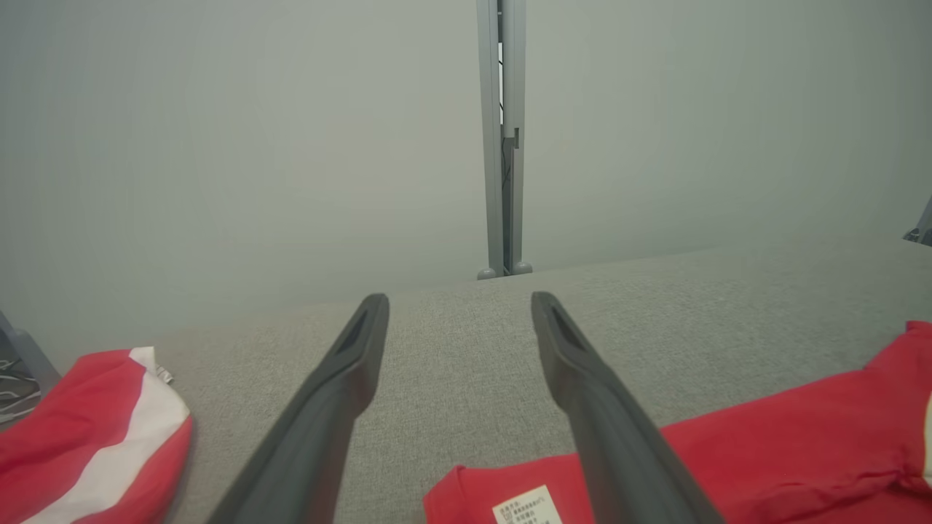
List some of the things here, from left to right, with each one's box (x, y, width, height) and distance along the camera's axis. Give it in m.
- metal pole: [476, 0, 29, 279]; 0.685 m
- metal pole: [502, 0, 30, 274]; 0.642 m

